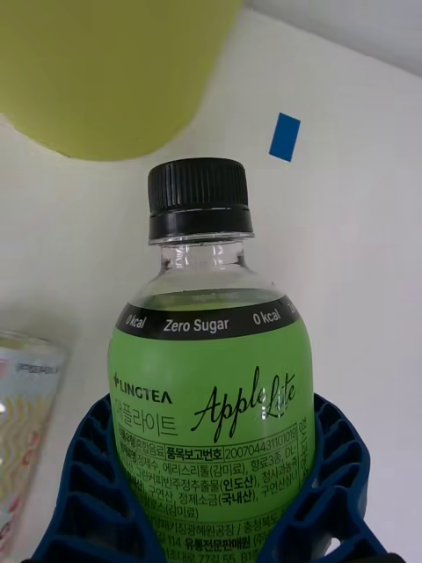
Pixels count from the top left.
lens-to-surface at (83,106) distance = 16.8 centimeters
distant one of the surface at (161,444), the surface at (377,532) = The surface at (377,532)
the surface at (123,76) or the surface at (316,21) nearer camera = The surface at (123,76)
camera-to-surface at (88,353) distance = 22.9 centimeters
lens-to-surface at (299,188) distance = 27.4 centimeters
